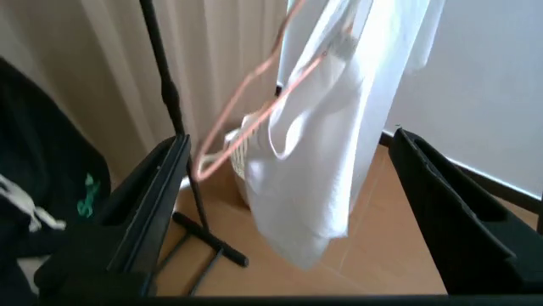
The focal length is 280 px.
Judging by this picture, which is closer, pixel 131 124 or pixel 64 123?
pixel 64 123

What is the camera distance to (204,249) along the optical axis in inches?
46.14

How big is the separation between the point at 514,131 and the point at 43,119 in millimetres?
1707

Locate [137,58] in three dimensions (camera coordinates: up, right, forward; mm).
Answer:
(258, -361, 740)

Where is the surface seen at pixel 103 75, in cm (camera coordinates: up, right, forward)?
(19.8, -42.5, 69.1)

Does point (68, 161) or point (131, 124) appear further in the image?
point (131, 124)

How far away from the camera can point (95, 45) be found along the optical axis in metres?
0.634

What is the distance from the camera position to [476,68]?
1.140 meters

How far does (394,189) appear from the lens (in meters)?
1.472

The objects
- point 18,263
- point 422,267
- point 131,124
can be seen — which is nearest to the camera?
point 18,263

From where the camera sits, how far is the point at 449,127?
137.8 cm

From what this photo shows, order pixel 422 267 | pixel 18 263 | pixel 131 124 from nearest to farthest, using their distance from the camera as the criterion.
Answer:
pixel 18 263
pixel 131 124
pixel 422 267

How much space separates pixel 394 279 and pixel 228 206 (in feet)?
2.670

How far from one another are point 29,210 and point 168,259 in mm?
821

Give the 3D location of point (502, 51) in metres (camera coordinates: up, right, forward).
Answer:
(0.397, 0.918, 1.058)

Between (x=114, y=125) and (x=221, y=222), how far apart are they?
0.658 m

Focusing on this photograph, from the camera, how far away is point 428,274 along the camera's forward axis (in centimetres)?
119.3

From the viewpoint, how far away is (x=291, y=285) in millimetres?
1129

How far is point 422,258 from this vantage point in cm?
123.3

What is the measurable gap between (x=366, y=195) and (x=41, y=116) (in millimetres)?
1358

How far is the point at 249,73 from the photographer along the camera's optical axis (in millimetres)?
1273

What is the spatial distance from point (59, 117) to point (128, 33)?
0.294 meters

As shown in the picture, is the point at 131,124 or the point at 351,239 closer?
the point at 131,124
